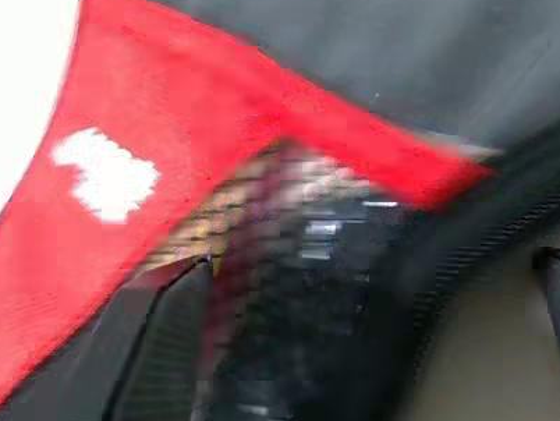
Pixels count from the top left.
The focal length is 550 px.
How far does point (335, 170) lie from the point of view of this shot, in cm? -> 10.7 centimeters
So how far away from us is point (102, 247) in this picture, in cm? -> 12.9 centimeters
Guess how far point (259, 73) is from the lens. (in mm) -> 118 millimeters
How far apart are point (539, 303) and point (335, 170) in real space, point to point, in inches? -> 1.8 inches
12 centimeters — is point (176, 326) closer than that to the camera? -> yes
